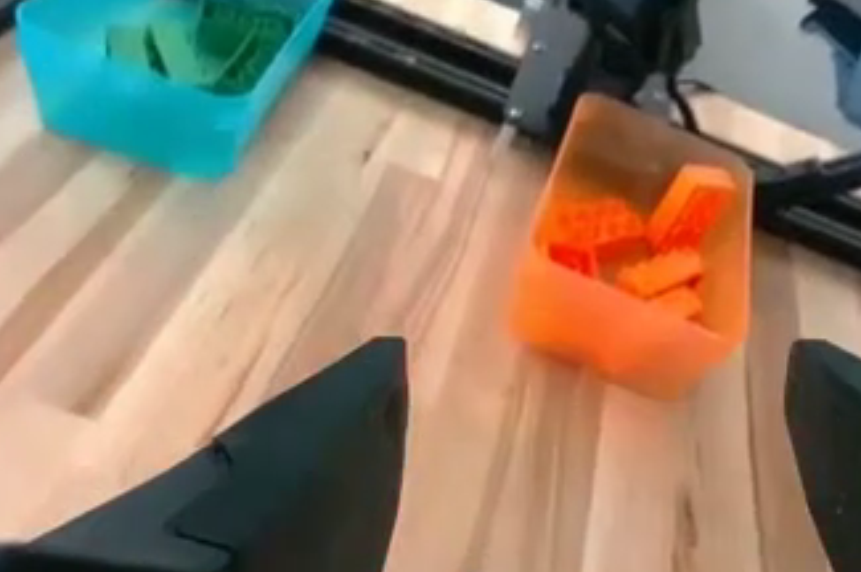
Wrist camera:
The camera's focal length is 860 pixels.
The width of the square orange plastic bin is 5.6 inches.
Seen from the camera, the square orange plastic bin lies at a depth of 18.0 inches.
